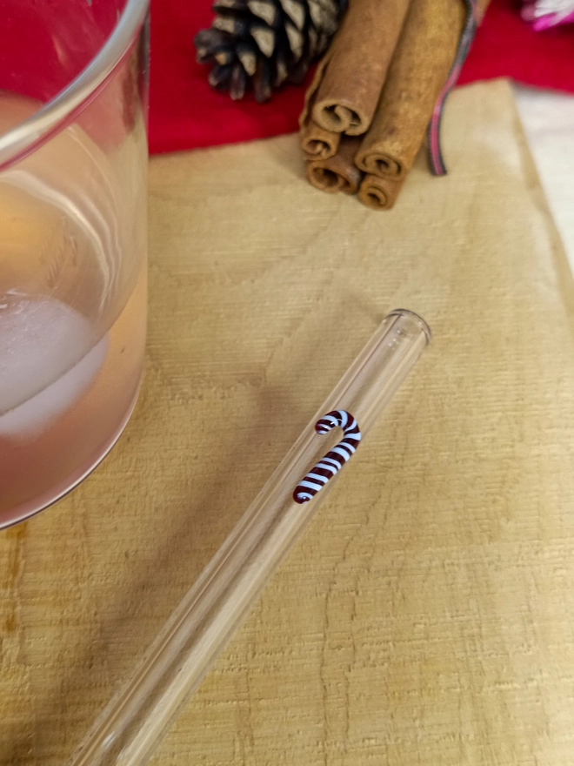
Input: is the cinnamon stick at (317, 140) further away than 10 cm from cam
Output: yep
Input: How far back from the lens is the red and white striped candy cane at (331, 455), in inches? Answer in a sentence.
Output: From the viewpoint of this photo, the red and white striped candy cane at (331, 455) is 7.8 in away.
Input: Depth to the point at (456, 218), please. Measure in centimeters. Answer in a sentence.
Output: The point at (456, 218) appears at a camera distance of 24.5 cm.
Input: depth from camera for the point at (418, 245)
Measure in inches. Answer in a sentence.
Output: The point at (418, 245) lies at roughly 9.5 in from the camera.
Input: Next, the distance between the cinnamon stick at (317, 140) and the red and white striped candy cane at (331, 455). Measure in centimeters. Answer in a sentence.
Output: Measured point to point, the cinnamon stick at (317, 140) and the red and white striped candy cane at (331, 455) are 8.2 cm apart.
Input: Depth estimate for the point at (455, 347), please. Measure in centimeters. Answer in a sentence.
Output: The point at (455, 347) has a depth from the camera of 22.7 cm.
